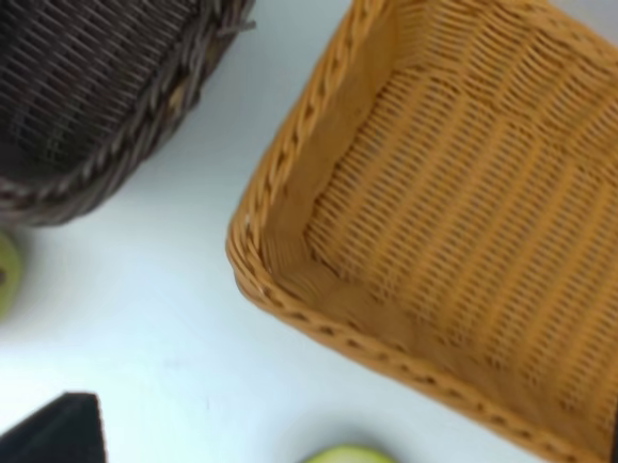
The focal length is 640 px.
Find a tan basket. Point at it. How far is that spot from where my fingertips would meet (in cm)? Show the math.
Where the fingertips would meet: pixel (365, 425), depth ~ 12.0 cm
Tan basket: pixel (319, 309), depth ~ 28.3 cm
Ahead = object depth - fingertip depth = 28.3 - 12.0 = 16.3 cm
Right of the fingertips ~ -1.4 cm
Down from the fingertips ~ -0.9 cm
Distance = sqrt(ahead**2 + right**2 + down**2) = sqrt(16.3**2 + (-1.4)**2 + (-0.9)**2) = 16.4 cm
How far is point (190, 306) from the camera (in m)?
0.342
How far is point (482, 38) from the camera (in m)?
0.330
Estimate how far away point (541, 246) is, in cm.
35.8
